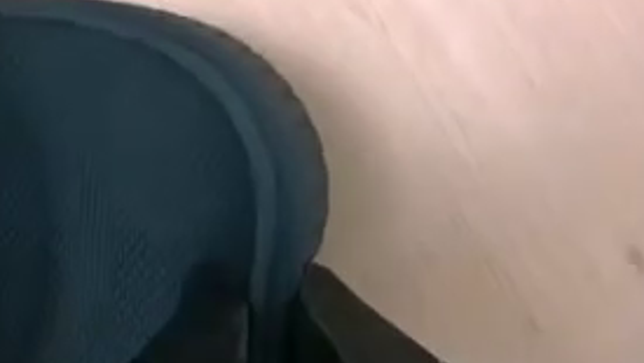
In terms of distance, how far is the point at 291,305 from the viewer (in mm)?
91

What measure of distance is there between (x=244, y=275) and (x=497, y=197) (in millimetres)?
38

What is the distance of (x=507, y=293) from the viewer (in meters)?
0.11

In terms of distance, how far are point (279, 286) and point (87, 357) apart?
0.04 m

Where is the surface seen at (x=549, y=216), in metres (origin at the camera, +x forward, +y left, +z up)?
(0.110, -0.030, -0.005)

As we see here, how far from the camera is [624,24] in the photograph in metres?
0.11

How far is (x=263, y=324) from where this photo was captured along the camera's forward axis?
3.77 inches

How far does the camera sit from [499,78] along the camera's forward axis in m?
0.11

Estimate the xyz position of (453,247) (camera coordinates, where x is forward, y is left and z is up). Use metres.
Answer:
(0.114, -0.018, -0.009)

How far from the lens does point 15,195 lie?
4.58 inches

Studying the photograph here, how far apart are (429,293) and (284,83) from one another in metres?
0.04

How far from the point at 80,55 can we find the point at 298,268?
4.7 centimetres

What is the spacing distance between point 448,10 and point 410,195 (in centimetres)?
2.7

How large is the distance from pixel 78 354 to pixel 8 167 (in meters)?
0.03

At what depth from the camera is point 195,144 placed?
0.11 metres

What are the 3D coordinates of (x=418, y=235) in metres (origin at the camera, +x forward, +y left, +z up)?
(0.115, -0.013, -0.008)

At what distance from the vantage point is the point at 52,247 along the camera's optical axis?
117 mm

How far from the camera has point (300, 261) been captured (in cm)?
10.3
